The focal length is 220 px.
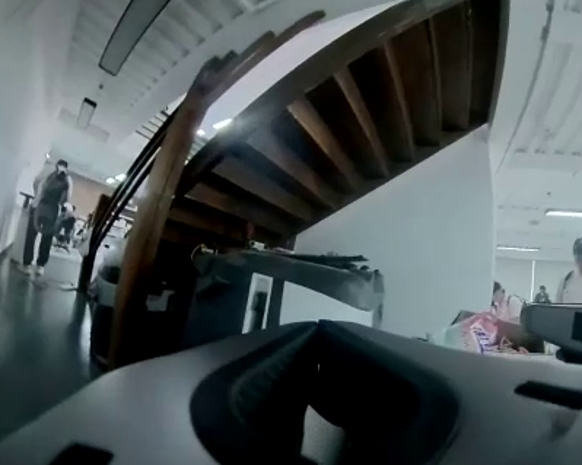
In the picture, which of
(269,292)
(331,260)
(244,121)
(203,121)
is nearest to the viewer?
(269,292)

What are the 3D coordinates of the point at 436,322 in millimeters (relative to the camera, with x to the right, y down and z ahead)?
(1168, 775, 1538)

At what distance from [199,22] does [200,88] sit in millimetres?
687

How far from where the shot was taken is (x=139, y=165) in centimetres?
192.1

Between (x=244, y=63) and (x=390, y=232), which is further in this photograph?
(x=390, y=232)

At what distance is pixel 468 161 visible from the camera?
1.58 m

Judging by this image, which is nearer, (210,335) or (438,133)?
(210,335)

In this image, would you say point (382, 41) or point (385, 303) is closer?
point (382, 41)

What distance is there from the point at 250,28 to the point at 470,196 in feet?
7.25

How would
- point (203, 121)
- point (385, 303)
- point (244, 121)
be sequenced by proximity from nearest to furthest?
point (244, 121) → point (203, 121) → point (385, 303)

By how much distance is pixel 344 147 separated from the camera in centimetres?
160.4

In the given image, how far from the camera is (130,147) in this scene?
4084mm

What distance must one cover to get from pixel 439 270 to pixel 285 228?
154.0 cm

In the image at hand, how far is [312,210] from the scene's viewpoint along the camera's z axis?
7.443ft

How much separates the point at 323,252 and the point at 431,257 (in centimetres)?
103.3

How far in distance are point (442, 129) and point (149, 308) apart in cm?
299.9

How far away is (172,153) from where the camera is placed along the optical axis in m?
1.36

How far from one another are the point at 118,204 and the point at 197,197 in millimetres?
1477

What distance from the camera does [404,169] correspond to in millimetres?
1869

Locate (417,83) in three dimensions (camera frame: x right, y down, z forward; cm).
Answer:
(82.2, -97.8, 111.8)

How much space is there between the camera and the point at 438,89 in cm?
110.4

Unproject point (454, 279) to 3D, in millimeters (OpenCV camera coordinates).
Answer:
(1323, 416, 1527)

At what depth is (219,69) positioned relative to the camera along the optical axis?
55.99 inches
